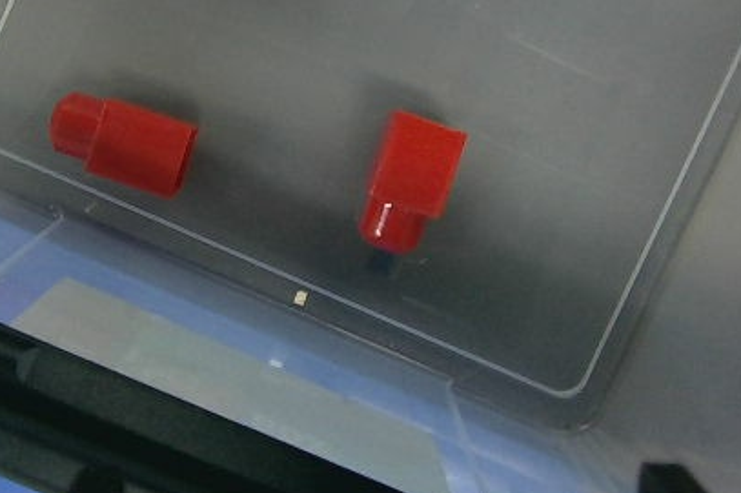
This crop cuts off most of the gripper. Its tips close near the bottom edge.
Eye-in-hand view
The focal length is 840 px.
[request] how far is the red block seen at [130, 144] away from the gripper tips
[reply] About 0.217 m.
